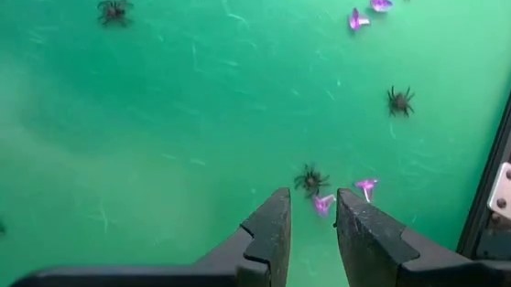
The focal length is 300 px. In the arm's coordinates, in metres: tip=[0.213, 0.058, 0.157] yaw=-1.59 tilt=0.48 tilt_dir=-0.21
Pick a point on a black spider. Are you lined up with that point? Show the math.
Black spider: pixel (311, 178)
Spot straight below the gripper: (285, 196)
Offset right in the picture ≈ 0.025 m
Offset up in the picture ≈ 0.016 m
Picture right, in the arm's axes = (cos(yaw), sin(yaw)) = (cos(-1.59), sin(-1.59)) = (-0.019, -1.000)
Picture up, in the arm's axes = (-sin(yaw), cos(yaw)) = (1.000, -0.019)
Move = offset right * picture right + offset up * picture up = 0.025 * (-0.019, -1.000) + 0.016 * (1.000, -0.019) = (0.016, -0.025) m
Target = tip + move = (0.213, 0.058) + (0.016, -0.025) = (0.229, 0.033) m
Length of the move = sqrt(0.016^2 + (-0.025)^2) = 0.030 m
Lined up (within 0.02 m)? 0.030 >= 0.02, so no
